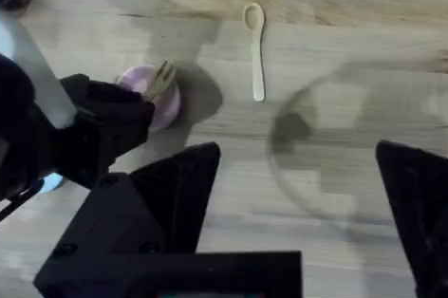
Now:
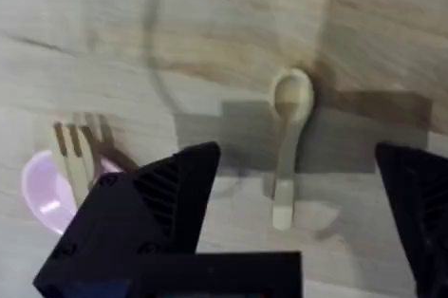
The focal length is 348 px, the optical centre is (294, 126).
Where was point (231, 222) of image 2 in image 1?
[230, 105]
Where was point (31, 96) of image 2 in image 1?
[125, 44]
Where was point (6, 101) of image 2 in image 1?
[112, 49]
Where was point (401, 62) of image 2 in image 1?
out of view
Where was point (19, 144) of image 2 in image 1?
[114, 75]
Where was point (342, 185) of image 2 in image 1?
[289, 66]
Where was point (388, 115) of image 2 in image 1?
[302, 20]
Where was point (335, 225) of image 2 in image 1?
[291, 95]
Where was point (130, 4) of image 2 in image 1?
out of view
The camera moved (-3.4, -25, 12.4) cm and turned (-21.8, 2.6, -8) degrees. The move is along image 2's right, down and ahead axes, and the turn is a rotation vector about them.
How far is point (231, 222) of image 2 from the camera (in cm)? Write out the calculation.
In image 1: (230, 105)
Lens distortion: small
Corrected for the turn = (230, 105) rotated by (21.8, -2.6, 8) degrees = (219, -50)
Disparity in y = -50 - 222 = -272 px
Pixels from centre = -50 - 126 = -176 px
Depth = (focal length * move down - pixels from centre * move ahead) / disparity = (348 * (-25) - (-176) * 12.4) / (-272) = (-8700 - (-2182.4)) / (-272) = -6517.6 / (-272) = 24.0 cm
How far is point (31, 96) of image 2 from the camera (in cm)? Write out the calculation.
In image 1: (125, 44)
Lens distortion: small
Corrected for the turn = (125, 44) rotated by (21.8, -2.6, 8) degrees = (94, -155)
Disparity in y = -155 - 96 = -251 px
Pixels from centre = -155 - 126 = -281 px
Depth = (focal length * move down - pixels from centre * move ahead) / disparity = (348 * (-25) - (-281) * 12.4) / (-251) = (-8700 - (-3484.4)) / (-251) = -5215.6 / (-251) = 20.8 cm
